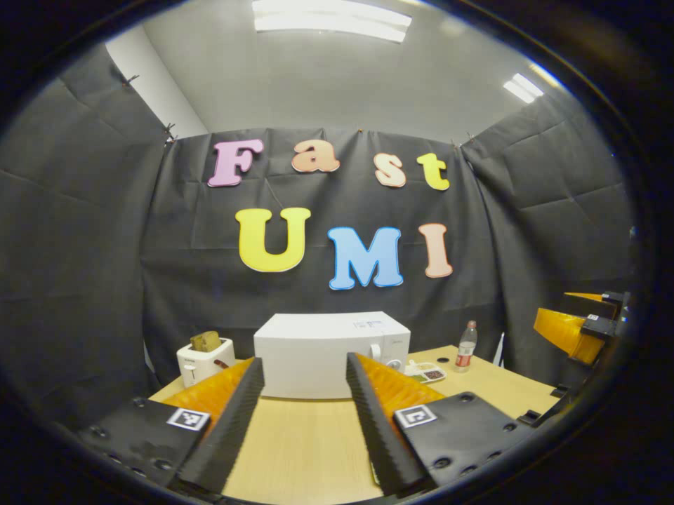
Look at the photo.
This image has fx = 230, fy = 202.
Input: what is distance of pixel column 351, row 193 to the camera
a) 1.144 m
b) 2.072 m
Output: a) 1.144 m
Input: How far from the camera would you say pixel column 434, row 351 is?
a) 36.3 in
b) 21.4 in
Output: a) 36.3 in
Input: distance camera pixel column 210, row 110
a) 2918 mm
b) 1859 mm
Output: b) 1859 mm
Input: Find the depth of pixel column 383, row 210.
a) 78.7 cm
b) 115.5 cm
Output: b) 115.5 cm
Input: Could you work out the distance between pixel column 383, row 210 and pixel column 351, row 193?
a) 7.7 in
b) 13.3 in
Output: a) 7.7 in
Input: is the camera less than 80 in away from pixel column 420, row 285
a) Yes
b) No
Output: a) Yes
